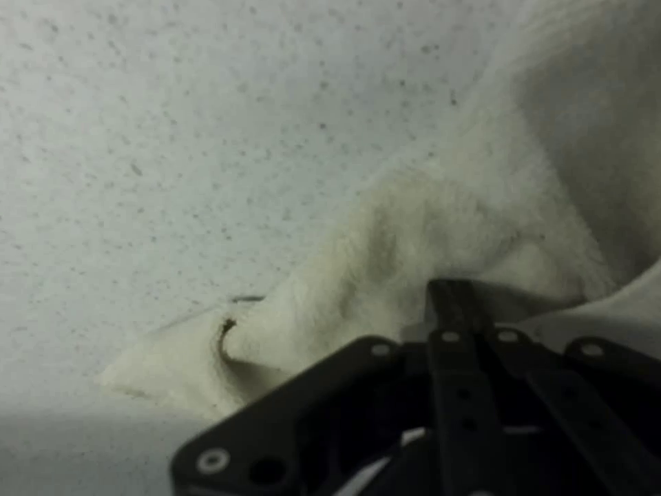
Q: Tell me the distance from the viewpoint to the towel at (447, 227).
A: about 0.150 meters
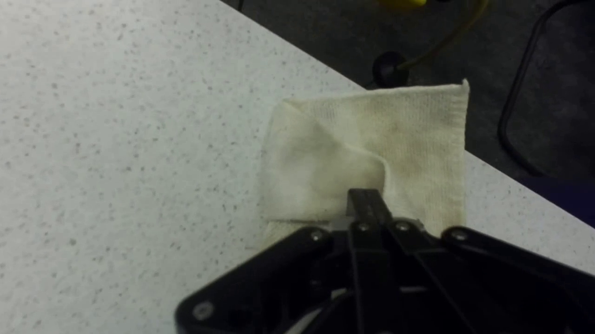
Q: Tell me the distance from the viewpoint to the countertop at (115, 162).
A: about 0.174 meters
